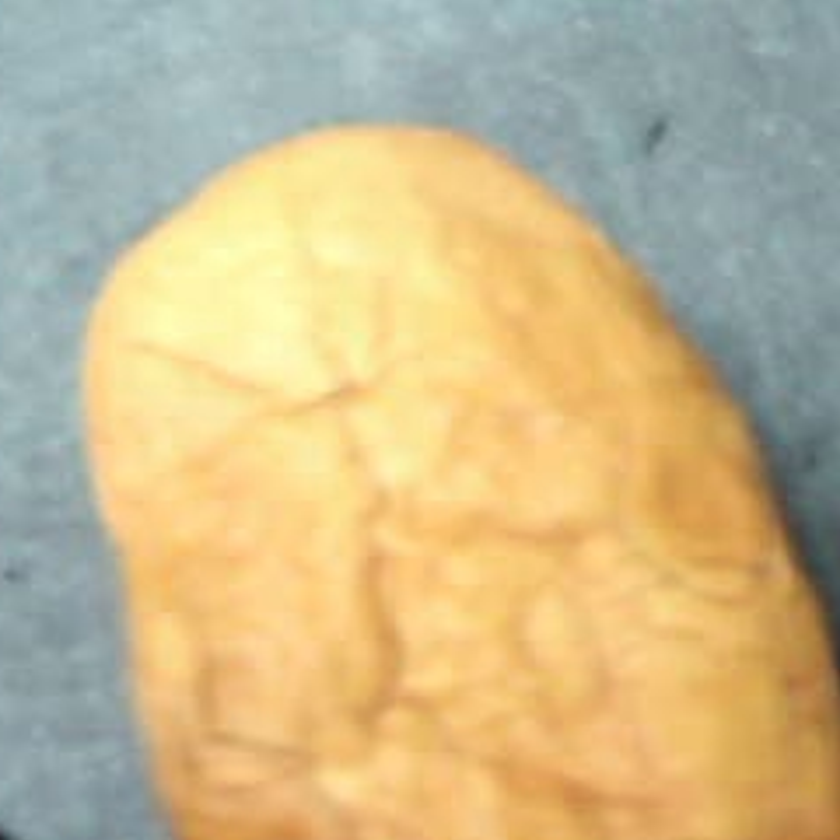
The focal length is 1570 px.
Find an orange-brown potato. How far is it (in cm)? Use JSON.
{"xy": [484, 712], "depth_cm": 10.5}
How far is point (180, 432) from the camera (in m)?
0.11
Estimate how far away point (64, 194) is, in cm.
17.2
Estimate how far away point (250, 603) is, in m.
0.11
